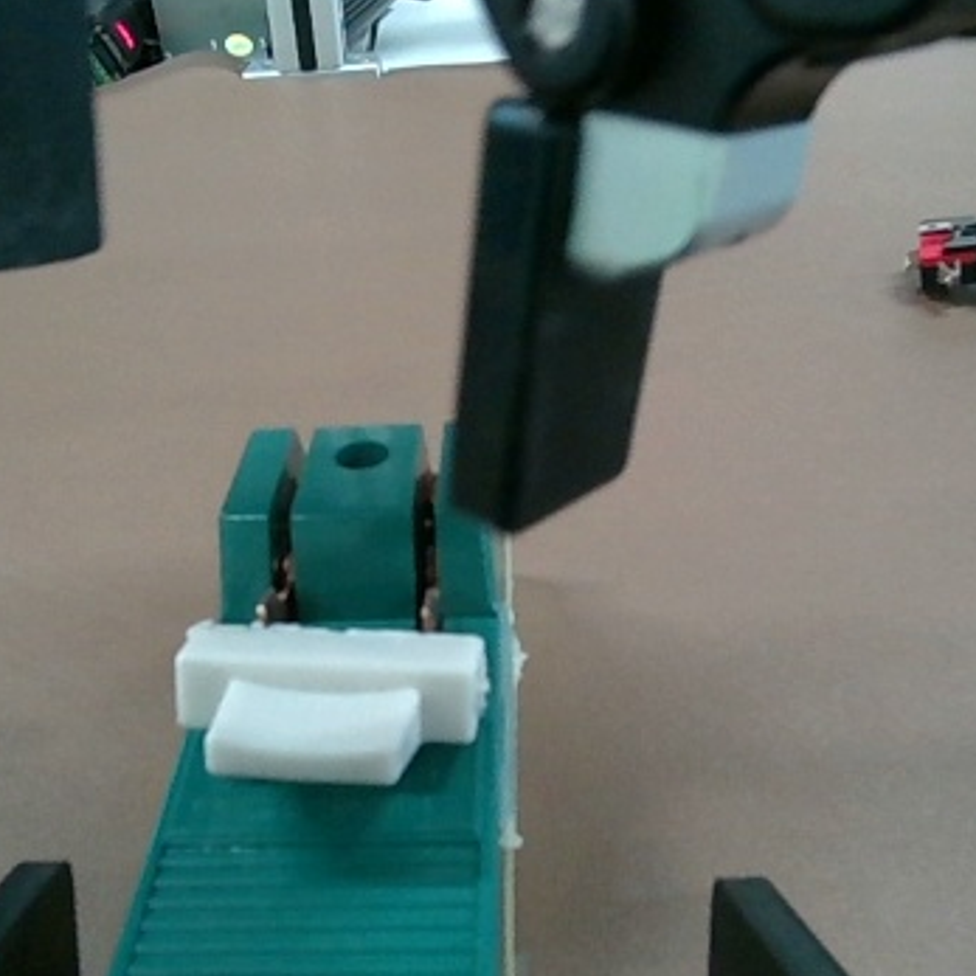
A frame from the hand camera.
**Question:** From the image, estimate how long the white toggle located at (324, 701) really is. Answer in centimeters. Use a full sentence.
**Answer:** Measured along its longest side, the white toggle located at (324, 701) is about 3.8 cm.

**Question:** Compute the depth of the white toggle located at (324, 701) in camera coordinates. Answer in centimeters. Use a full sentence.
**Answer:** The z-distance from the camera to the white toggle located at (324, 701) is 13.0 cm.

